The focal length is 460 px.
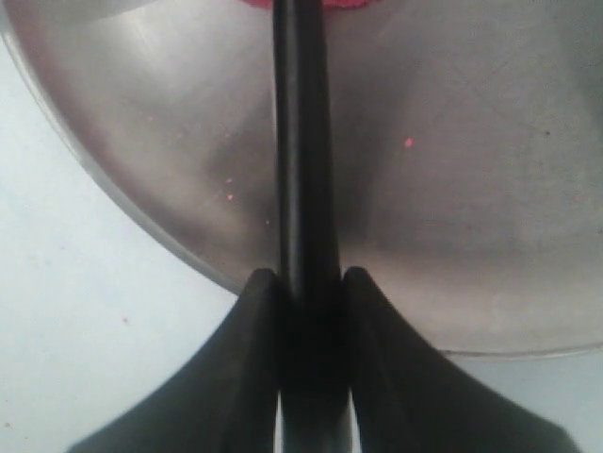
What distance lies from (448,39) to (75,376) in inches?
6.10

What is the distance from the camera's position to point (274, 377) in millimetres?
75

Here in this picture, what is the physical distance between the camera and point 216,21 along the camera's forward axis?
0.128 meters

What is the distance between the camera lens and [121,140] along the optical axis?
0.428 feet

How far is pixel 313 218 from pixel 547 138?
0.224ft

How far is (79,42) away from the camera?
12.7 centimetres

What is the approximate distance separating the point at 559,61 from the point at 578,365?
0.088 m

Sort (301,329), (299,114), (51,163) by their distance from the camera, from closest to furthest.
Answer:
(301,329), (299,114), (51,163)

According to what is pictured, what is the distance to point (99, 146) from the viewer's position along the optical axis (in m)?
0.130

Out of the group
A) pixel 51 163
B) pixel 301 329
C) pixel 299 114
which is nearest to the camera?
pixel 301 329

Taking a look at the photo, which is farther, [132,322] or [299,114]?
[132,322]

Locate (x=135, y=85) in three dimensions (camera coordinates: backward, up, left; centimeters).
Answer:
(-13.1, 3.3, 4.6)

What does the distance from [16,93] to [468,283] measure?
144mm

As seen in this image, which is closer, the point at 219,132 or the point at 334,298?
the point at 334,298

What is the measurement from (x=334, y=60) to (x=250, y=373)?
86 mm

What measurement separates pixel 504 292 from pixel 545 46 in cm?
6.5

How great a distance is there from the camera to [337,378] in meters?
0.074

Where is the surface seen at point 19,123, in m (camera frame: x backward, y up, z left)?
(-0.143, 0.025, 0.086)

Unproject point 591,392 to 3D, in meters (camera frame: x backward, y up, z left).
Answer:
(-0.140, -0.056, -0.087)

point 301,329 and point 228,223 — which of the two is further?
point 228,223

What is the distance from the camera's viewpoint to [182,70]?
0.130 meters

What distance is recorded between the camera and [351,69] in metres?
0.128

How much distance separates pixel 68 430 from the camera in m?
0.159
